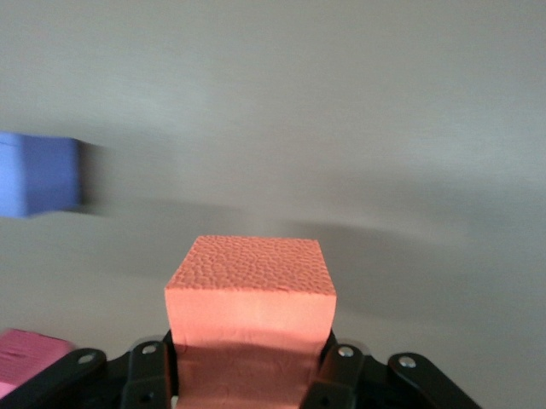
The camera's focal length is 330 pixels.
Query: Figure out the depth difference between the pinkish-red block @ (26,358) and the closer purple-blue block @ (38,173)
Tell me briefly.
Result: By about 0.04 m.
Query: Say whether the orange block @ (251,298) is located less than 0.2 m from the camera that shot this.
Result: Yes.
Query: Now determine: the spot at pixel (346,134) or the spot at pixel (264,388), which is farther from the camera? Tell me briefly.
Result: the spot at pixel (346,134)
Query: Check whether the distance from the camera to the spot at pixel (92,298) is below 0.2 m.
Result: No.
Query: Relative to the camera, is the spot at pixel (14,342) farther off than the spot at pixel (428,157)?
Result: Yes.
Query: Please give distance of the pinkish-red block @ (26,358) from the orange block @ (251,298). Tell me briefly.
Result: Just about 0.28 m.
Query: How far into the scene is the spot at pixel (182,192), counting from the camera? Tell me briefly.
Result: The depth is 0.28 m.
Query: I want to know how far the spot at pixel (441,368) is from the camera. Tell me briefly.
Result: Close to 0.28 m.
